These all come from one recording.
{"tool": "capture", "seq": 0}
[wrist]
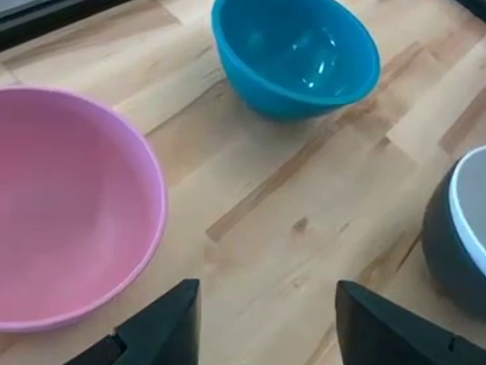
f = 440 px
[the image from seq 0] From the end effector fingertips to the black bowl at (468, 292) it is 0.264 meters.
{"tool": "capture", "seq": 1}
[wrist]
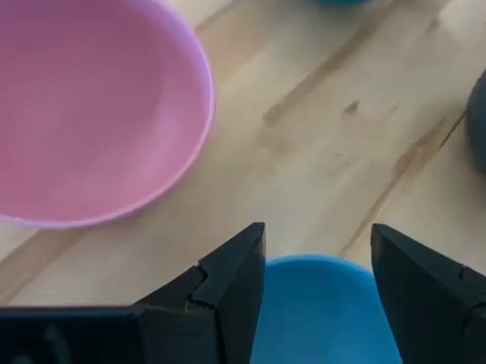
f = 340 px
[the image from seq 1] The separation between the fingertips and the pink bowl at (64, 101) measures 0.224 meters.
